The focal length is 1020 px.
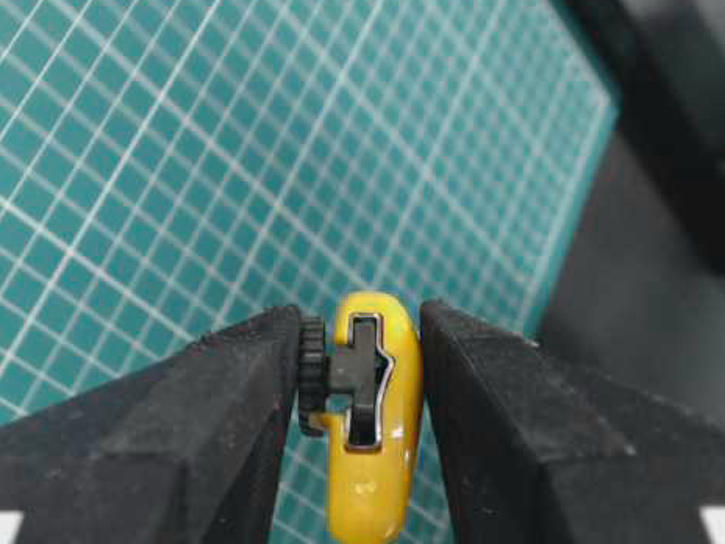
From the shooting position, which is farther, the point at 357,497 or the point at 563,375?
the point at 357,497

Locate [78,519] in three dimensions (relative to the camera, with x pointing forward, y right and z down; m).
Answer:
(0.078, -0.022, 0.019)

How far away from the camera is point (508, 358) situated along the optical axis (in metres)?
0.12

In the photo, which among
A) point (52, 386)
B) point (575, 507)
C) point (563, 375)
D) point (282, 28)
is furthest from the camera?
point (282, 28)

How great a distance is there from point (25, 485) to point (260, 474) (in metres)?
0.04

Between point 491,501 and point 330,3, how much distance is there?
0.680 feet

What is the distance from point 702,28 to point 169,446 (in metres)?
0.40

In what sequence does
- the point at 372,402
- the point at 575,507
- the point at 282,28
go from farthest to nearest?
the point at 282,28 > the point at 372,402 > the point at 575,507

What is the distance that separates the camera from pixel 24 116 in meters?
0.23

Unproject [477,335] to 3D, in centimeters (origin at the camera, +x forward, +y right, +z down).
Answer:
(13.1, 1.5, 0.8)

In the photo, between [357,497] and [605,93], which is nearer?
[357,497]

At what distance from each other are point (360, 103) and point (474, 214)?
0.07m

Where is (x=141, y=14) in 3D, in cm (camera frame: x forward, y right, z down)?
(24.7, -5.4, -6.2)

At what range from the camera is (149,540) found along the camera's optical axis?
7.6 centimetres

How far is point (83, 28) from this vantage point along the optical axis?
0.24 meters

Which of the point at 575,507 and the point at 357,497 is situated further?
the point at 357,497

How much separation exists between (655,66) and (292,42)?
176mm

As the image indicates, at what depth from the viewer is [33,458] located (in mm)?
86

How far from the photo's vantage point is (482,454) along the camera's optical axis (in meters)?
0.11

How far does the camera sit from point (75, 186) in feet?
0.78

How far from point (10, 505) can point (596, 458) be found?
4.8cm

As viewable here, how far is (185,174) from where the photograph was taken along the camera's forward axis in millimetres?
259

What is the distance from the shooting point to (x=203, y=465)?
88 millimetres
